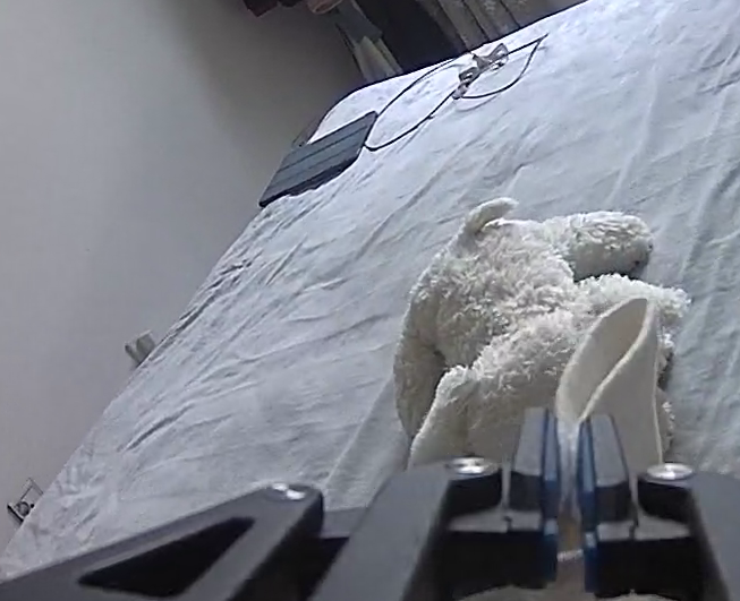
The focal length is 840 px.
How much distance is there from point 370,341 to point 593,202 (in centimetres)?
27.4

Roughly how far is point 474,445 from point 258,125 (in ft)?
6.78

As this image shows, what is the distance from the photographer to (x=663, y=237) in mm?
680

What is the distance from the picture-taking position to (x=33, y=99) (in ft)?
6.41

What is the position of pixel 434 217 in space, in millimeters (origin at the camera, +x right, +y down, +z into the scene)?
(80, -103, 1047)

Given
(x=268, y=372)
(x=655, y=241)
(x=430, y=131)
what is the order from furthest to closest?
(x=430, y=131) → (x=268, y=372) → (x=655, y=241)

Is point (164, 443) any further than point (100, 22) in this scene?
No

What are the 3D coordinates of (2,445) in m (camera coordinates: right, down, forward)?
(-0.842, 0.332, 1.768)

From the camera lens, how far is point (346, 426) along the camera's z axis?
0.78m

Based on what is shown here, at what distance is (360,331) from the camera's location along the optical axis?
0.93 metres

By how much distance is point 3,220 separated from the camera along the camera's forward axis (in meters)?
1.86

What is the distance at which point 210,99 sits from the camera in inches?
91.59

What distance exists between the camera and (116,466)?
1097mm

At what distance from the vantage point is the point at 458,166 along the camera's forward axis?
1.14 meters

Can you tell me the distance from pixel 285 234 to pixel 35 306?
2.648ft

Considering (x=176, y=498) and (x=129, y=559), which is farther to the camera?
(x=176, y=498)

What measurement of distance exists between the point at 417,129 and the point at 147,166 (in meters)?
1.00

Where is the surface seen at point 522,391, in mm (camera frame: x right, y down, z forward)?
(86, 52, 477)

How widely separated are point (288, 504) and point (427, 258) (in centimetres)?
88.2

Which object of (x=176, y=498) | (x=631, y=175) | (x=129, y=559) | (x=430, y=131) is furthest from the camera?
(x=430, y=131)

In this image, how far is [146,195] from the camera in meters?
2.14

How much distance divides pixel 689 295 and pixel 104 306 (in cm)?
166.7
